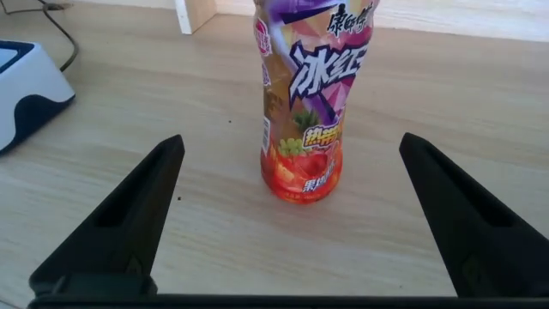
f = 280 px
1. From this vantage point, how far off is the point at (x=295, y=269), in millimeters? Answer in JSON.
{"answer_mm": 175}
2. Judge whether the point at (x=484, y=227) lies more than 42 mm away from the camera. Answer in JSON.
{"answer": true}
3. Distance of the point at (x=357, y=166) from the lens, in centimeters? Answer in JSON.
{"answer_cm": 22.9}
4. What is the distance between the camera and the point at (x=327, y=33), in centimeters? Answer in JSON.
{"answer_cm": 11.8}
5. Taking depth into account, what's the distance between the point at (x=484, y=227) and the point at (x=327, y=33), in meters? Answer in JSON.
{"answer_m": 0.089}
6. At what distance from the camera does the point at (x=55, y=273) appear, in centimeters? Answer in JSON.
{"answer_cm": 6.2}
